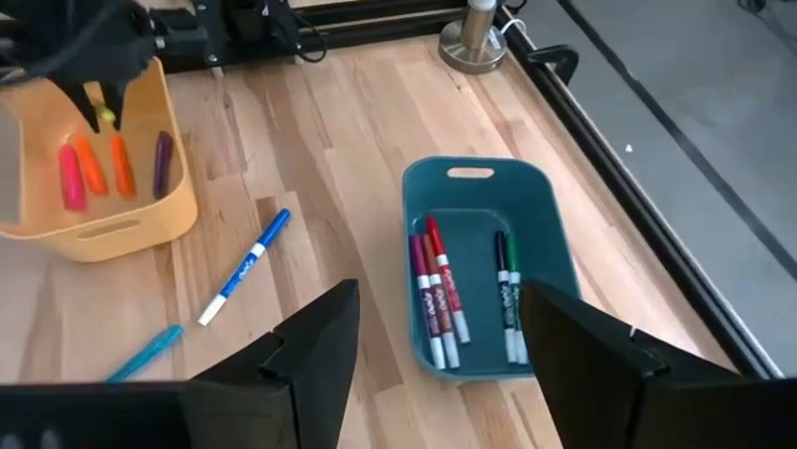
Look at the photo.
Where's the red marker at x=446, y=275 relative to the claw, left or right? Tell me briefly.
Right!
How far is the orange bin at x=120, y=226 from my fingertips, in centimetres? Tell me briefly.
I'd put it at 34.3cm.
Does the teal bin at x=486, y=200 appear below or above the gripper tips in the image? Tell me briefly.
The teal bin at x=486, y=200 appears above the gripper tips in the image.
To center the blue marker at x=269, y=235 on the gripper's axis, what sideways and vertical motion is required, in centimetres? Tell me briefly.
It's 14.9cm to the left and 9.8cm down.
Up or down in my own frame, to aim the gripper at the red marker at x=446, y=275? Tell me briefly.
You'd move down.
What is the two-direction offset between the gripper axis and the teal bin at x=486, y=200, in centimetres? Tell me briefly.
Go 7.6cm to the right and 7.5cm down.
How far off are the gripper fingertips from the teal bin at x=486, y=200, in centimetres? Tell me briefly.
Looks like 34.3cm.
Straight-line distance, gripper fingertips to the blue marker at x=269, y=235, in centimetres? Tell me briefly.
roughly 33.4cm
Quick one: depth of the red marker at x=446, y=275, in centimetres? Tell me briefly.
Around 40.4cm.
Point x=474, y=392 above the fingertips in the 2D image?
No.
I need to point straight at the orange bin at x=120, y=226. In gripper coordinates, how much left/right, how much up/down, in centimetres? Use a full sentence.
It's 25.4cm to the left and 6.5cm down in the gripper's frame.
